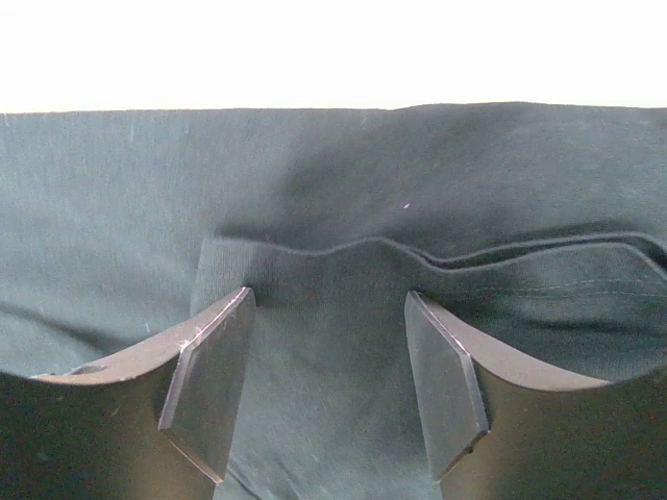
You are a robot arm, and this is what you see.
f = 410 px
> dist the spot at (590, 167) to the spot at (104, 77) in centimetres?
About 18.7 centimetres.
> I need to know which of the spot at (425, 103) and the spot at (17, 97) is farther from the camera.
The spot at (17, 97).
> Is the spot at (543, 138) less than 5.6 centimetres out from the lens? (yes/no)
No.
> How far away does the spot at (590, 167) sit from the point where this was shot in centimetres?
About 12.7 centimetres.
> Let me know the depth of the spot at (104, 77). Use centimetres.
About 16.9 centimetres.
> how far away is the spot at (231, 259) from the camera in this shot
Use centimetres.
About 15.8 centimetres.
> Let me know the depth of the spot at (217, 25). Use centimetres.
About 15.6 centimetres.
